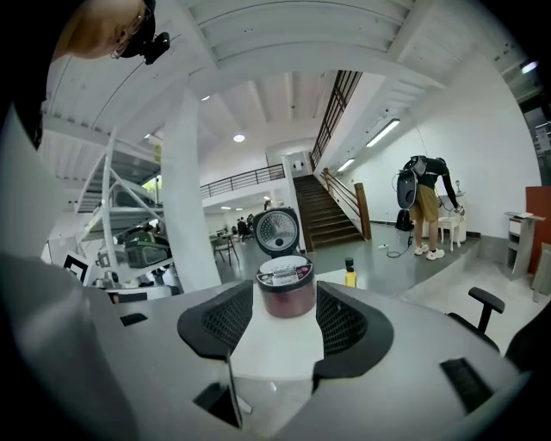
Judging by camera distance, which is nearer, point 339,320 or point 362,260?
point 339,320

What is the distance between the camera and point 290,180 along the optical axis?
274.2cm

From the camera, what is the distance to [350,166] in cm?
436.3

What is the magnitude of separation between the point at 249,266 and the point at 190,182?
2.248m

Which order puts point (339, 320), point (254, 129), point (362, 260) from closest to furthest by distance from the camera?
point (339, 320), point (362, 260), point (254, 129)

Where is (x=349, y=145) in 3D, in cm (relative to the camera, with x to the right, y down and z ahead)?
(187.6, -207.3, 307.7)

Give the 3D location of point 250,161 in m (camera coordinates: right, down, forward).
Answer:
(-1.618, -2.929, 6.099)

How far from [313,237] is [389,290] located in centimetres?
213.8

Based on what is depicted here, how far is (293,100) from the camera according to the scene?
4.125m

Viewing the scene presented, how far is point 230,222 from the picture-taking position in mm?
6437

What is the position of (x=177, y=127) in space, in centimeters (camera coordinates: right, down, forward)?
(-89.2, -79.2, 78.6)

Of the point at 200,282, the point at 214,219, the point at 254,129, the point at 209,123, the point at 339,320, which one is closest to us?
the point at 339,320

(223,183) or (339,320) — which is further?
(223,183)

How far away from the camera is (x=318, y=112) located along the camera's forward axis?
4.820 metres

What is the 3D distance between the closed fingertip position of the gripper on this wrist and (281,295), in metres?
0.368

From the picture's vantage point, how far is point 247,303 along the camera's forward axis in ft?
0.319

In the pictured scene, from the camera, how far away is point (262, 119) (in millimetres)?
5022

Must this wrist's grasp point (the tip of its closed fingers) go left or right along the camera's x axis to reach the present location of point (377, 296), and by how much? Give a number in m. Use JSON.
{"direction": "right", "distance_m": 0.068}

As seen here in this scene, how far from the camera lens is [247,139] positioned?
18.994 ft

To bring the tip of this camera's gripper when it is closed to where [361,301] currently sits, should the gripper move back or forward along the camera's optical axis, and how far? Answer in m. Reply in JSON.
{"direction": "back", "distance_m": 0.042}

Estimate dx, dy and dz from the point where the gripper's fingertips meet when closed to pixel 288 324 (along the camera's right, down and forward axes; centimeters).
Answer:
(3.3, 37.0, 33.5)

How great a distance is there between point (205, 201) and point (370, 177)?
7404 mm

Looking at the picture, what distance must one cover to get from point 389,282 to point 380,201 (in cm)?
310.1

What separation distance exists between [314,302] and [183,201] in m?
1.055

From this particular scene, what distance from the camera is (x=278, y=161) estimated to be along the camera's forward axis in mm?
6262

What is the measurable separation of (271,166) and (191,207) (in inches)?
233.63

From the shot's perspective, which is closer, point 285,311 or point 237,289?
point 237,289
